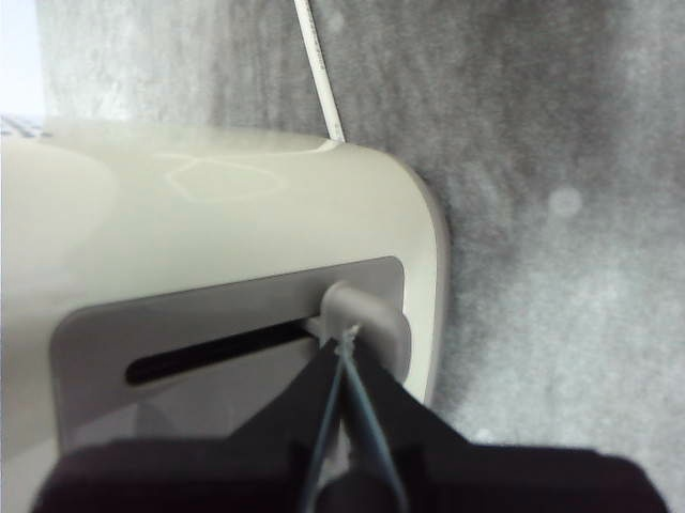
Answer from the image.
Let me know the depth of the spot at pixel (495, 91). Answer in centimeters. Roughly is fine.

Roughly 19 centimeters from the viewpoint.

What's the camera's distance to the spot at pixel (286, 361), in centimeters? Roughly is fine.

14 centimeters.

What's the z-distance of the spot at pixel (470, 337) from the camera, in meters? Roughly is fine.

Roughly 0.21 meters from the viewpoint.

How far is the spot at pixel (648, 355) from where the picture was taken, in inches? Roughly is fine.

It's roughly 6 inches from the lens.

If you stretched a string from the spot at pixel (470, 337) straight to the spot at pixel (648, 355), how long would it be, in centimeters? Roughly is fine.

Close to 7 centimeters.

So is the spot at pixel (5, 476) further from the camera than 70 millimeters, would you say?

yep

